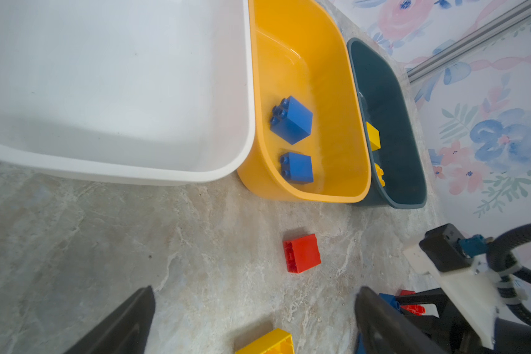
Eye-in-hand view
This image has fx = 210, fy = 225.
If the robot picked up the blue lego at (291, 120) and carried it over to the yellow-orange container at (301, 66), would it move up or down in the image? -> up
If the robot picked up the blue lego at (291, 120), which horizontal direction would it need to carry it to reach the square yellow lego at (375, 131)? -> right
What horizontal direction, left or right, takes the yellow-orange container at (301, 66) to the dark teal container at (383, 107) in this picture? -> right
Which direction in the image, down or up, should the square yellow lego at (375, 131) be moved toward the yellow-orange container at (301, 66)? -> up
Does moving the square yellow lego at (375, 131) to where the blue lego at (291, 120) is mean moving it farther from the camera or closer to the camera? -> closer
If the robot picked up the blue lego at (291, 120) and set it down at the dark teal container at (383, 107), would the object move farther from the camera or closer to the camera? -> farther
